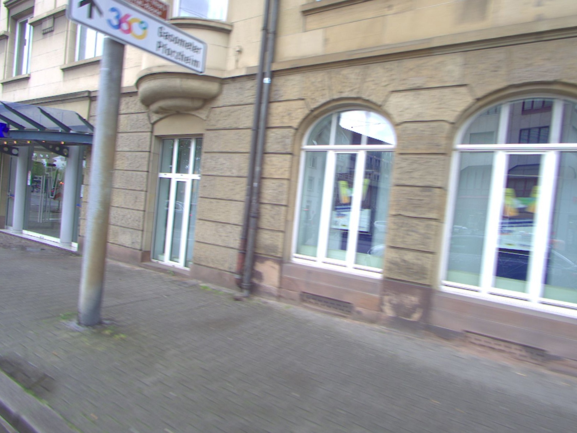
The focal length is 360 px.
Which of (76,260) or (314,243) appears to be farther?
(76,260)

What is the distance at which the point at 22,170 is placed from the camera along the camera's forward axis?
35.0 feet

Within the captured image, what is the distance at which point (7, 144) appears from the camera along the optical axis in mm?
9851

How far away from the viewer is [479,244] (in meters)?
4.54

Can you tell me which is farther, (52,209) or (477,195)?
(52,209)

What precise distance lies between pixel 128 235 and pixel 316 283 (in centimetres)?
451

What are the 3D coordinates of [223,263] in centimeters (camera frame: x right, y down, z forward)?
(-111, 76, 604)

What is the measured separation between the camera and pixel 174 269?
22.6 ft

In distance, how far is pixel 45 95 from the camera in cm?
978

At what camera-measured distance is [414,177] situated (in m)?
4.38

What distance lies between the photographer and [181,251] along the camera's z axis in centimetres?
696

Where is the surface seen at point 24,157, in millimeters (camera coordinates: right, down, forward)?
(-7717, -1662, 10664)

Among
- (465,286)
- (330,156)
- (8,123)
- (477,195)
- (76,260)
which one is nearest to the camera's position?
(465,286)

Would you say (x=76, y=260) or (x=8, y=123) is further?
(x=8, y=123)

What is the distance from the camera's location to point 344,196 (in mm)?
5514

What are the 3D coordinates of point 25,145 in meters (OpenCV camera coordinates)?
(-7.07, -1.84, 9.81)

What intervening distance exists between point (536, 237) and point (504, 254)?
0.54 metres

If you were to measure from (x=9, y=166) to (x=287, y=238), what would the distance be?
34.7 feet

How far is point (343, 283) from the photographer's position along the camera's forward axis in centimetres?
488

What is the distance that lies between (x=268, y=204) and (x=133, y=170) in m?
3.52

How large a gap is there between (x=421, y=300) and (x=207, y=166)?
161 inches

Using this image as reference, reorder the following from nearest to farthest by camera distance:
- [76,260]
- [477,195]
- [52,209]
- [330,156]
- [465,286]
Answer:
1. [465,286]
2. [477,195]
3. [330,156]
4. [76,260]
5. [52,209]

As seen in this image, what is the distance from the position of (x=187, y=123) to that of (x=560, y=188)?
5.88 meters
